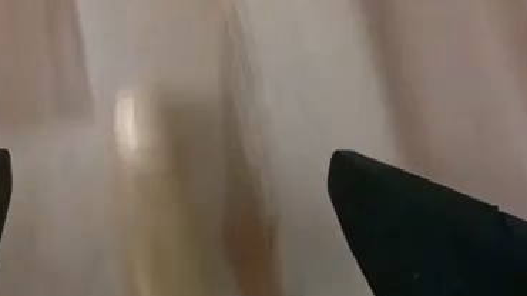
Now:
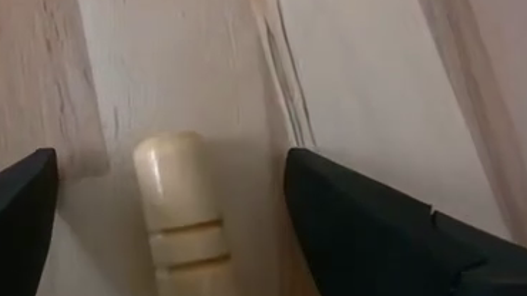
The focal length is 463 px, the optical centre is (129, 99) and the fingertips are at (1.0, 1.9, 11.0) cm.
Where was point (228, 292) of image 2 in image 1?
[180, 228]
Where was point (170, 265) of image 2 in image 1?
[137, 202]
